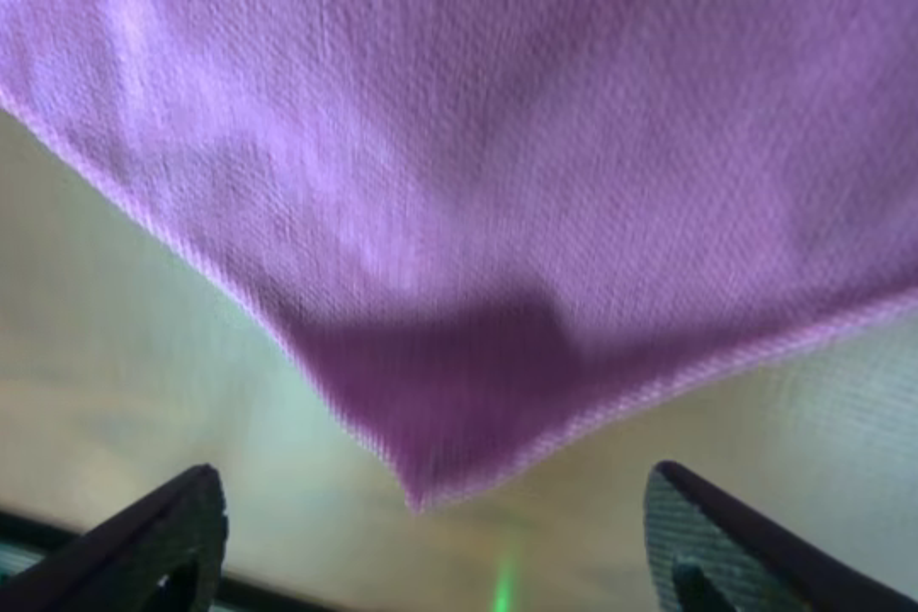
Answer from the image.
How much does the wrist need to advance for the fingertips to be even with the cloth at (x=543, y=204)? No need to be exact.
0.05 m ahead.
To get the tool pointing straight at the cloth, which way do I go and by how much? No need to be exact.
The offset is 0.03 m right and 0.04 m up.
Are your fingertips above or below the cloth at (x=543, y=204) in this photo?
In the photo, the fingertips are below the cloth at (x=543, y=204).
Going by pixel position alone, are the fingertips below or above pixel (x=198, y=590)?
The fingertips appear above pixel (x=198, y=590) in the camera image.
